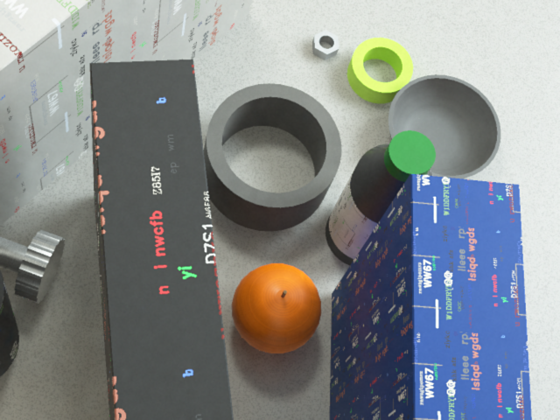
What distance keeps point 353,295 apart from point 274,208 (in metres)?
0.092

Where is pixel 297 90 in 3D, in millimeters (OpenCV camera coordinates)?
(13, -88, 772)

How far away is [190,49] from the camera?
797 mm

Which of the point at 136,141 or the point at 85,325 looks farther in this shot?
the point at 85,325

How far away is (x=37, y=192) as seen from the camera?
29.87 inches

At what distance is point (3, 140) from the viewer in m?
0.647

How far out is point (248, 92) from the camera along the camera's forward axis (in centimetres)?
76.6

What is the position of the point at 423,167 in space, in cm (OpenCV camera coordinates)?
(8.9, -2.6, 65.2)

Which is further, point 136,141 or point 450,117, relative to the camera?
point 450,117

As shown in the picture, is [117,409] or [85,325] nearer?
[117,409]

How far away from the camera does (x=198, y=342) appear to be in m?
0.540

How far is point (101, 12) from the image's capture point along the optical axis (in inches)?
24.68

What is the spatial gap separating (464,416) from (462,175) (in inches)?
11.88

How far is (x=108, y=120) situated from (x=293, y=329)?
20.7 cm

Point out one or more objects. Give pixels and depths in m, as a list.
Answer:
- nut (328, 39): 0.843 m

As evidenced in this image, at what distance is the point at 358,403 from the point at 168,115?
0.213 meters

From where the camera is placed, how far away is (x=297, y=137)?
31.90 inches

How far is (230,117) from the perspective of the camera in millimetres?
760
